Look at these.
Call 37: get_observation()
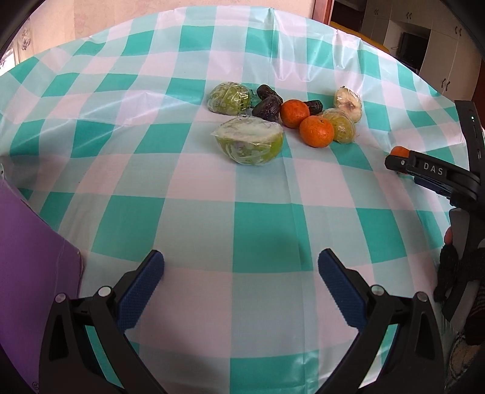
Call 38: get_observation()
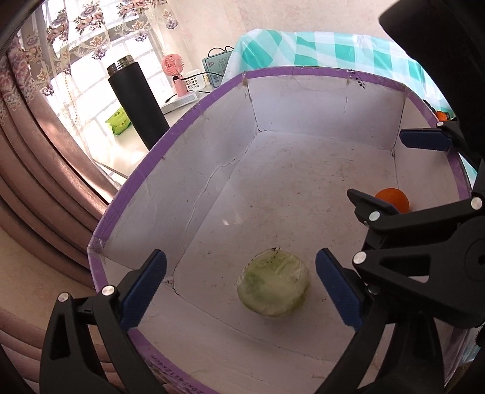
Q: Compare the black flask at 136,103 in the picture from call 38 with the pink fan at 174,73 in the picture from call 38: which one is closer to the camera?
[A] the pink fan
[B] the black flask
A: B
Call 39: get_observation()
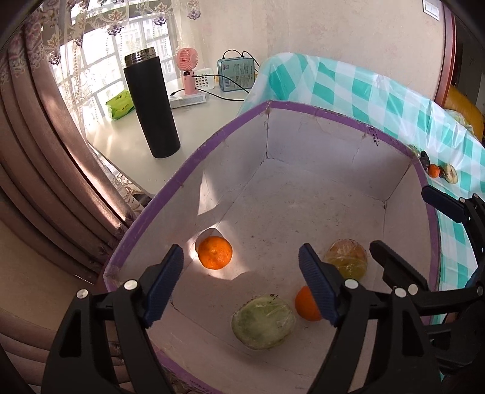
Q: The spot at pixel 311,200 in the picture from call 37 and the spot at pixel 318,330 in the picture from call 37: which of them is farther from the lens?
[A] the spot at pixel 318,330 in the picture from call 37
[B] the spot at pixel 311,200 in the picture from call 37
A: B
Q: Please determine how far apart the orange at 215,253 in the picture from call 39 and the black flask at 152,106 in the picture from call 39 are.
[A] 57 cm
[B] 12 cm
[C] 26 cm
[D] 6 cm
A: C
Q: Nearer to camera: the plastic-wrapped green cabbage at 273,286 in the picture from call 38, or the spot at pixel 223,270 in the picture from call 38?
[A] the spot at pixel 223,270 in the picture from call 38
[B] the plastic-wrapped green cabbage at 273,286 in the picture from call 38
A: B
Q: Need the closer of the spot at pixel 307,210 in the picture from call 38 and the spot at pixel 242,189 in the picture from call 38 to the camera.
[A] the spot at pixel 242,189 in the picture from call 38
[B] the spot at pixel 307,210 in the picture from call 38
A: B
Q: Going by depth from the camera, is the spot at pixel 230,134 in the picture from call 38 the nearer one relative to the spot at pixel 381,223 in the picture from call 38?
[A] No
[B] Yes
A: A
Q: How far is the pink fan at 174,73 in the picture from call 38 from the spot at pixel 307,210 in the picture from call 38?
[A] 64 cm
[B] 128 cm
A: A
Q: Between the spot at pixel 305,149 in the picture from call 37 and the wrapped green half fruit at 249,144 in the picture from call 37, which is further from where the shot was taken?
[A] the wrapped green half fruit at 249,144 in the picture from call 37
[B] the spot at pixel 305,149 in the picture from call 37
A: B
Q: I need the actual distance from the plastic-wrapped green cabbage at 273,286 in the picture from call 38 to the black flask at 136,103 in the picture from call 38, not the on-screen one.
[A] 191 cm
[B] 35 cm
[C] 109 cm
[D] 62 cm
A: B
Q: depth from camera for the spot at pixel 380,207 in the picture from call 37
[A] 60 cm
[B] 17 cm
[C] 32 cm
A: B
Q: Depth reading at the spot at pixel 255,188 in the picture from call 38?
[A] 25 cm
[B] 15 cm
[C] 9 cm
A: A
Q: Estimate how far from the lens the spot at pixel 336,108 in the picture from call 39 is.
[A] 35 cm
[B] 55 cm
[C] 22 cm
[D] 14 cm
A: A
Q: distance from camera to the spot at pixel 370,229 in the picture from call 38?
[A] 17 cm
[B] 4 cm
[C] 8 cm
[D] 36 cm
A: C
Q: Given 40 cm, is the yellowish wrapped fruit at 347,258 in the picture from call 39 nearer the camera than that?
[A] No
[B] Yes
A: B
